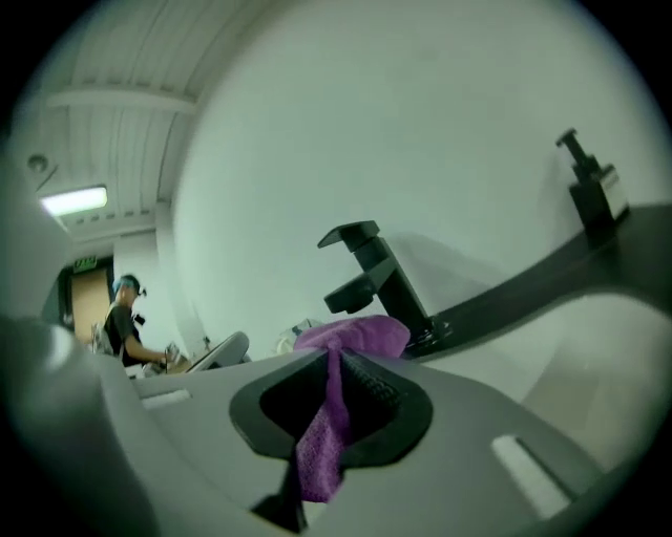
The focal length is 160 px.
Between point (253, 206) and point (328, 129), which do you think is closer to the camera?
point (328, 129)

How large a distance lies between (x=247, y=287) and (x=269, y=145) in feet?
1.52

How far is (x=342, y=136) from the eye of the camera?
252 mm

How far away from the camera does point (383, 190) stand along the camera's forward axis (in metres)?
0.24

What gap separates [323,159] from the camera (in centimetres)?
28.2

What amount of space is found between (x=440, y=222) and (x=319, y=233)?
222 millimetres

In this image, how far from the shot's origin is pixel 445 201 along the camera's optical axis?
197 mm

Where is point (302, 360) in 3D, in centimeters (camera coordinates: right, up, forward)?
(-2.1, -5.6, 8.7)

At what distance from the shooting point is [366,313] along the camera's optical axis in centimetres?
28.9

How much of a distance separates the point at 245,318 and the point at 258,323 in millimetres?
105

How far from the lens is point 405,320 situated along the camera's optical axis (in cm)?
19.4

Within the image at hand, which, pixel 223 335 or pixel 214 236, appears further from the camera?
pixel 223 335

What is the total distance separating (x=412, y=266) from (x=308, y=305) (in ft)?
0.83

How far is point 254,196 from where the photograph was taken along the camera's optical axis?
41.3 centimetres

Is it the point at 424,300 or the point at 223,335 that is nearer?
the point at 424,300

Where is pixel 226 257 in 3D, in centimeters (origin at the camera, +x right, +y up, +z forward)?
(-45.7, 4.3, 57.7)

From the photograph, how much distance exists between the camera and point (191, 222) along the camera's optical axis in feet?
2.72

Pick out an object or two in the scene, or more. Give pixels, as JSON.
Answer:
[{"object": "purple cloth", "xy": [355, 334]}]
